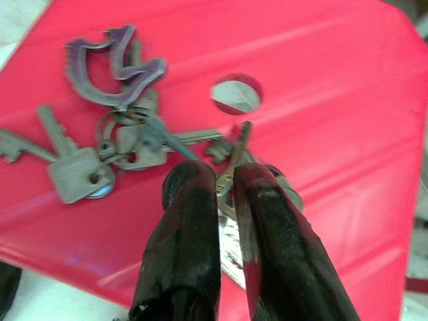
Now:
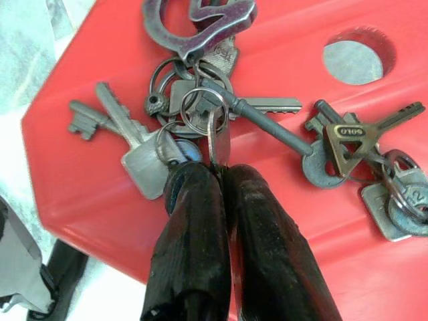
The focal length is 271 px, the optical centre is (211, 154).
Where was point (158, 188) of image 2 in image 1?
[78, 199]
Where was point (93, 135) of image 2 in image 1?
[17, 158]
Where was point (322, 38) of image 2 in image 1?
[211, 79]
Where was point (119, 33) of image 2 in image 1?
[42, 71]
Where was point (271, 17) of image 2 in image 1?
[172, 63]
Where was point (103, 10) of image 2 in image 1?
[28, 52]
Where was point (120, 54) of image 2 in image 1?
[43, 89]
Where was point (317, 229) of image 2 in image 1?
hidden
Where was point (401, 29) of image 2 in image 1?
[265, 74]
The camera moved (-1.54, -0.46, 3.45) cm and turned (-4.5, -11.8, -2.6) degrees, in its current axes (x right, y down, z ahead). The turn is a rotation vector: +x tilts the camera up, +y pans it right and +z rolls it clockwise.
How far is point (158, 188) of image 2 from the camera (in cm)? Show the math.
Same point in image 1: (78, 199)
Lens distortion: small
Corrected for the turn = (78, 199) rotated by (4.5, 11.8, 2.6) degrees = (141, 170)
Parallax in y = 170 - 188 = -18 px
Pixels from centre = 170 - 154 = 16 px
Depth = (focal length × move down - pixels from centre × move ahead) / parallax = (271 × (-0.46) - 16 × 3.45) / (-18) = (-124.66 - 55.2) / (-18) = -179.86 / (-18) = 10.0 cm
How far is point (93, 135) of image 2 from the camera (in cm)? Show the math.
Same point in image 1: (17, 158)
Lens distortion: small
Corrected for the turn = (17, 158) rotated by (4.5, 11.8, 2.6) degrees = (92, 131)
Parallax in y = 131 - 135 = -4 px, too small to triangulate
Estimated depth ≈ 11.9 cm
